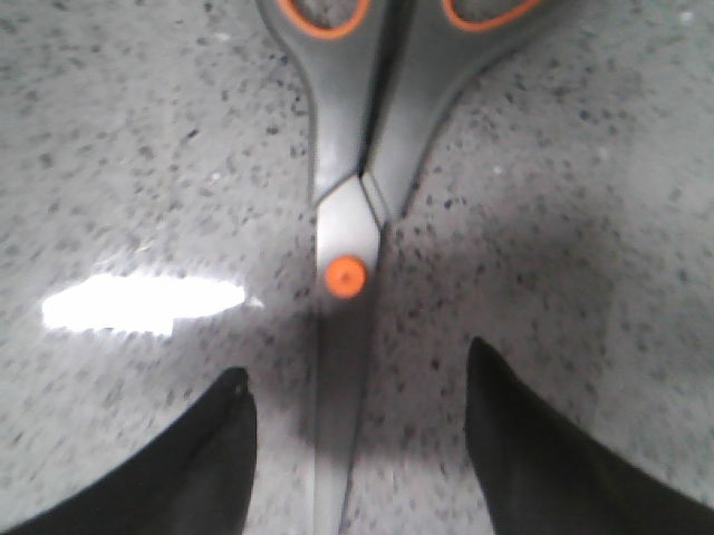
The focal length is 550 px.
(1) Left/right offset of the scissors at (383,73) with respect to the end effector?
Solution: 0.4 centimetres to the right
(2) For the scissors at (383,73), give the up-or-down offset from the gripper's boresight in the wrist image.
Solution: 6.5 centimetres up
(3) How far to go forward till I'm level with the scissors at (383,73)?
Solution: 3.9 centimetres
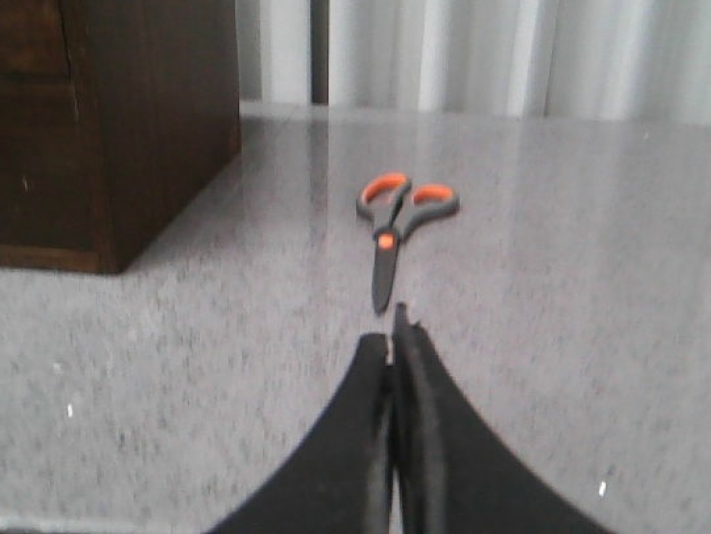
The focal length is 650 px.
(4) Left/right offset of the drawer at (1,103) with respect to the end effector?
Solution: 20.8 centimetres to the left
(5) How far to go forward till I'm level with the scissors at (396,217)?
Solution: 34.7 centimetres
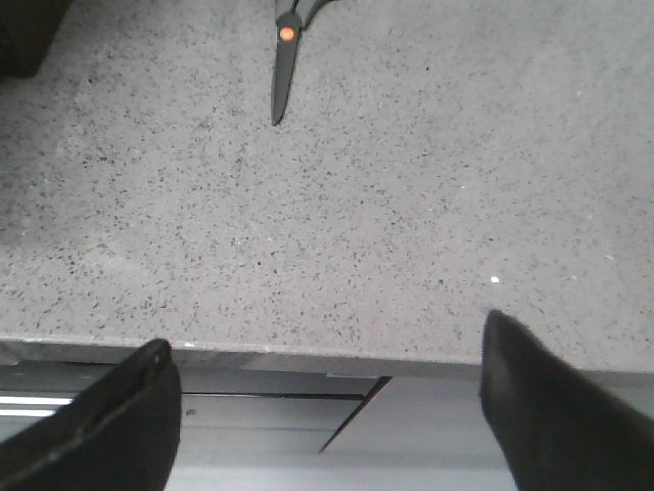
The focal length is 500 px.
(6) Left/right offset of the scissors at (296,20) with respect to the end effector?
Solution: 2.5 centimetres to the left
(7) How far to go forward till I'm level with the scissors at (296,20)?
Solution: 30.6 centimetres
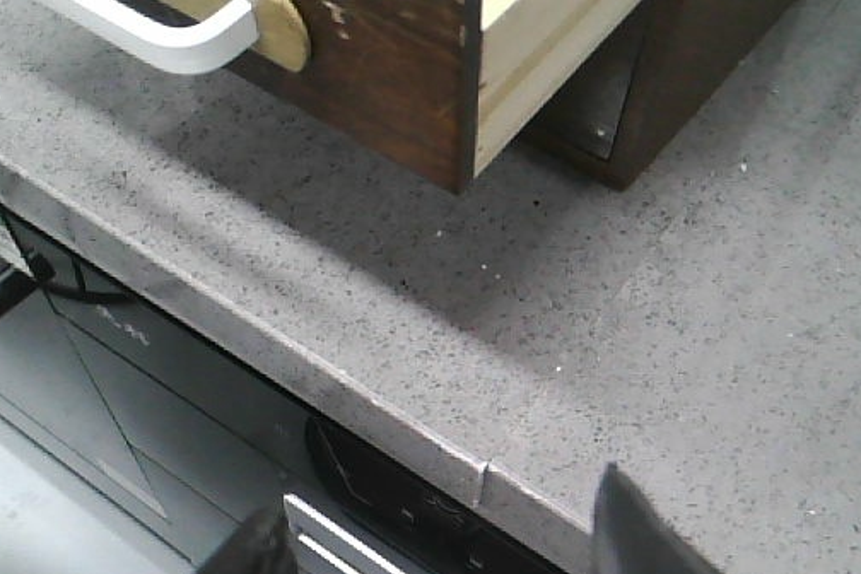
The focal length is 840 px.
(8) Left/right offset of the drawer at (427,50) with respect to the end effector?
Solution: 0.5 centimetres to the left
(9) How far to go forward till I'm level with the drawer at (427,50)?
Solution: 14.7 centimetres
